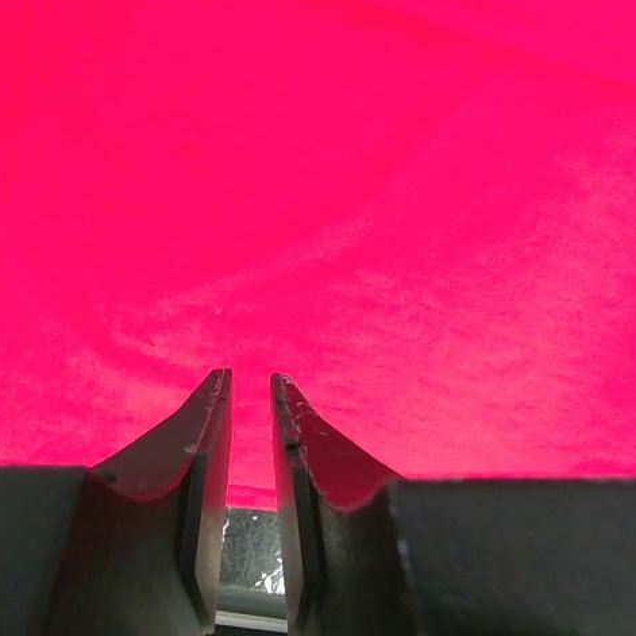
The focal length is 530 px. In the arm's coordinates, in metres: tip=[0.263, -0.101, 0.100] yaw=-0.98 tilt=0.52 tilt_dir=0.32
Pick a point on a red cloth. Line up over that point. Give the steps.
Red cloth: at (407, 200)
Where the gripper would land: (221, 287)
Offset right in the image: about 0.081 m
Offset up in the image: about 0.037 m
Image right, in the arm's axes = (cos(yaw), sin(yaw)) = (cos(-0.98), sin(-0.98)) = (0.557, -0.830)
Image up, in the arm's axes = (-sin(yaw), cos(yaw)) = (0.830, 0.557)
Move = offset right * image right + offset up * image up = 0.081 * (0.557, -0.830) + 0.037 * (0.830, 0.557) = (0.076, -0.047) m
Goal = tip + move = (0.263, -0.101) + (0.076, -0.047) = (0.339, -0.148) m
Distance to move = sqrt(0.076^2 + (-0.047)^2) = 0.089 m
Lined up before the move (within 0.02 m)? 0.089 >= 0.02, so no
